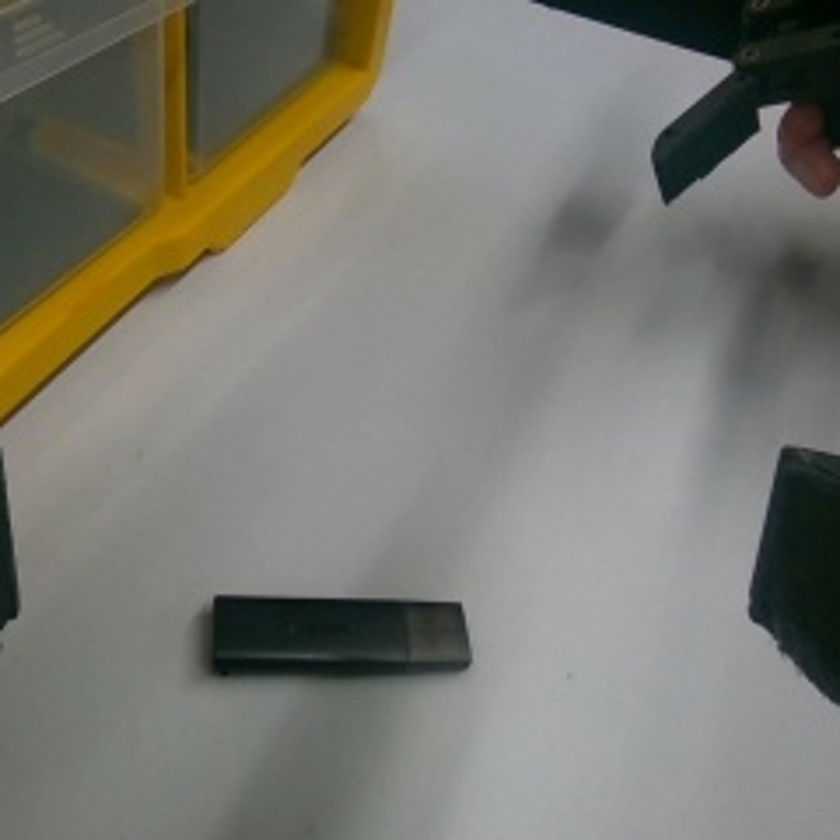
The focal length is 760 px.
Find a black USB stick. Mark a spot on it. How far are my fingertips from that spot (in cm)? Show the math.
Where the fingertips would meet: pixel (380, 470), depth ≈ 11.4 cm
Black USB stick: pixel (337, 635), depth ≈ 17.8 cm
Forward = object depth - fingertip depth = 17.8 - 11.4 = 6.4 cm
Right of the fingertips ≈ -0.4 cm
Down from the fingertips ≈ 4.3 cm
Total distance = √(forward² + right² + down²) = √(6.4² + (-0.4)² + 4.3²) = 7.7 cm
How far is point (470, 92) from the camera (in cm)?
37.0
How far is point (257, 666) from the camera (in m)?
0.173
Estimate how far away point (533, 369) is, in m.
0.257
